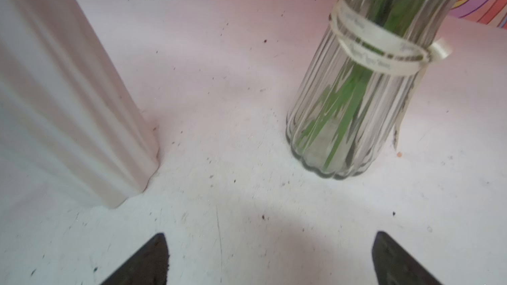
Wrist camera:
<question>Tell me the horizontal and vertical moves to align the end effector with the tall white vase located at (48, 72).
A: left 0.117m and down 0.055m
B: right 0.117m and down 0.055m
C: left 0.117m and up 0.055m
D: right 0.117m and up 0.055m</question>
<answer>C</answer>
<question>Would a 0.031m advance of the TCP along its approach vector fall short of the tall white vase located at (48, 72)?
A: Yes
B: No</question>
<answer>A</answer>
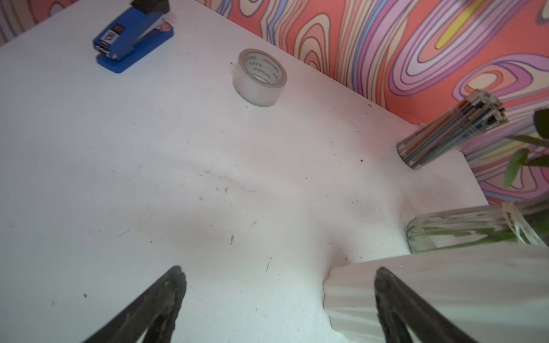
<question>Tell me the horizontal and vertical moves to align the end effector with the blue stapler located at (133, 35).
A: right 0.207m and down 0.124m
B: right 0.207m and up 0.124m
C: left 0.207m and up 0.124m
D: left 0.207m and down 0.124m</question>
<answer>C</answer>
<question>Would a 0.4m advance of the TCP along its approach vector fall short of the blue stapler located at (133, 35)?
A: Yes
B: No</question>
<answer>B</answer>
